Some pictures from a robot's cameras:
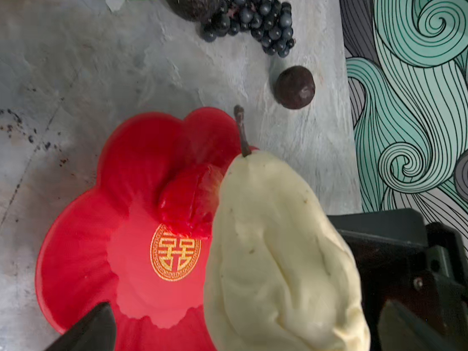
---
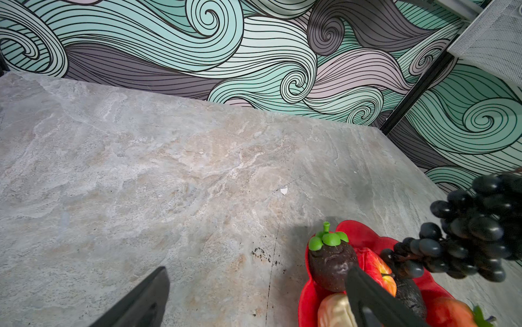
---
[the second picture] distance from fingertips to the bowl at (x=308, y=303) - 0.169 meters
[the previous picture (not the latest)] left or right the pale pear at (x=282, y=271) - right
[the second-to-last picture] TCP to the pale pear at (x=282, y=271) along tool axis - 0.006 meters
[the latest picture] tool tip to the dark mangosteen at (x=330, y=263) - 0.161 meters
